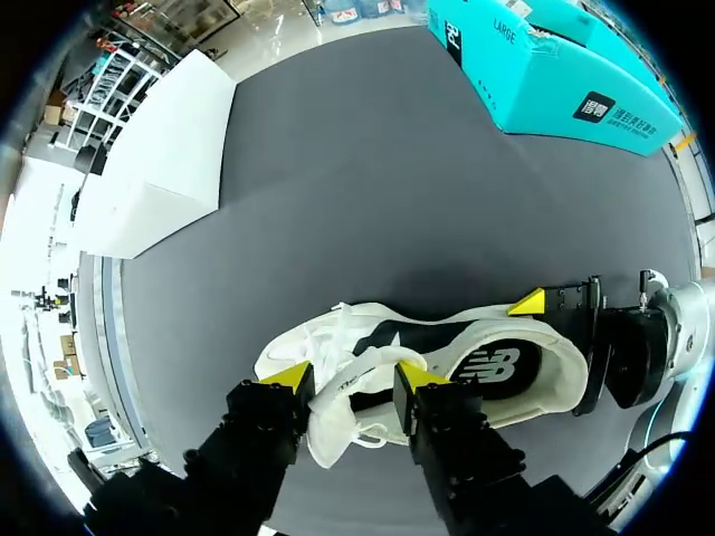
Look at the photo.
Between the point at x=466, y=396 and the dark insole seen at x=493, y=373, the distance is 0.125 metres.
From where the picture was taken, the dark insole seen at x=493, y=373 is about 0.165 metres away.
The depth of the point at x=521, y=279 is 0.195 metres.
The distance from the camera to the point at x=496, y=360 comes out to 0.167 metres.
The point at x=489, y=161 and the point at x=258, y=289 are 0.308 metres apart.
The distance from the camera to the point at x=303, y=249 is 0.257 metres.
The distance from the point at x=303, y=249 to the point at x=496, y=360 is 0.224 metres.
